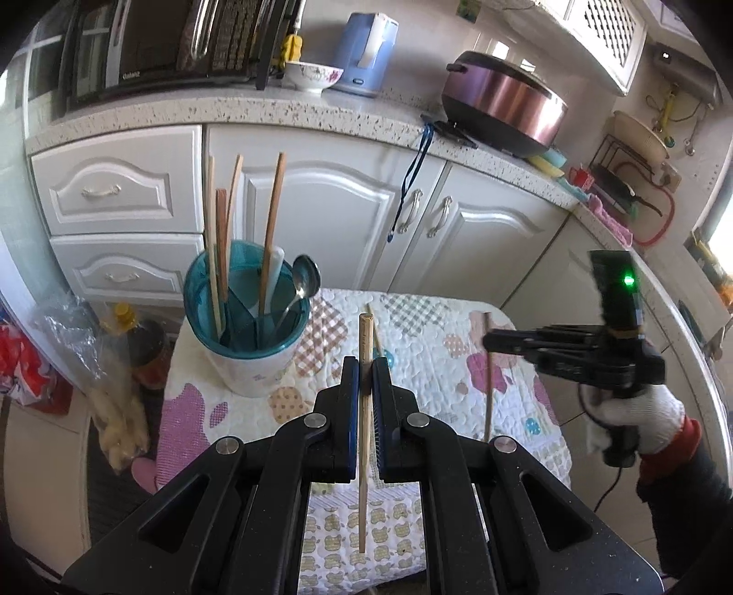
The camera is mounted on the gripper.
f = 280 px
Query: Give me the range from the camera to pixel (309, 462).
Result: Pixel (309, 462) sits about 6.8 cm away.
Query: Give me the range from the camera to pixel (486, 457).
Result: Pixel (486, 457) sits about 6.5 cm away.
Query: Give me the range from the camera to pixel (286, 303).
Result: Pixel (286, 303) sits about 29.4 cm away.
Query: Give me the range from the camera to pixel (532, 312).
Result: Pixel (532, 312) sits about 78.0 cm away.
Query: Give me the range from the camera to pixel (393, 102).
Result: Pixel (393, 102) sits about 68.2 cm away.
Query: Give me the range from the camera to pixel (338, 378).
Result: Pixel (338, 378) sits about 35.4 cm away.
